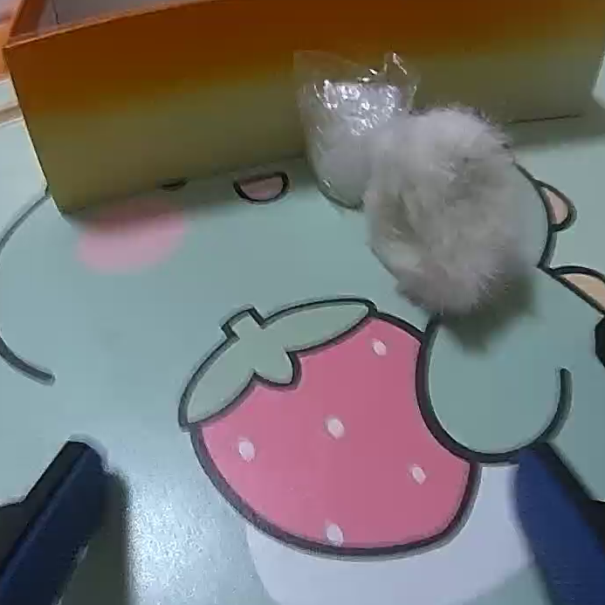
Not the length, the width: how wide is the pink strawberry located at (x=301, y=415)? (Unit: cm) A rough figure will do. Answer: 5 centimeters.
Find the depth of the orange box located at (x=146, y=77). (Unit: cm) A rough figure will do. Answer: 15 centimeters.
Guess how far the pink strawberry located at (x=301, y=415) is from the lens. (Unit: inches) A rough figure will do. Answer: 5 inches.
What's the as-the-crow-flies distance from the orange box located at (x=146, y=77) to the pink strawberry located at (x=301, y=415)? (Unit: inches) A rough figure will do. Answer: 4 inches.
